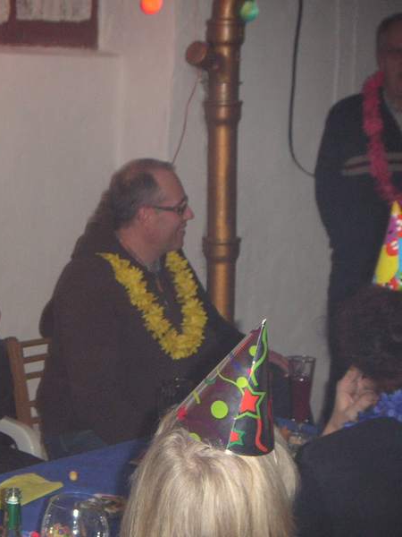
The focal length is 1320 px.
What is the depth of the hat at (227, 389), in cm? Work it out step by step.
Opposite edges: (264, 319), (264, 455)
True size ≈ 16.2 cm
Size in the image = 455 − 319 = 136 px
Distance = focal length × true size / size in the image = 1320 × 16.2 / 136 = 157.2 cm
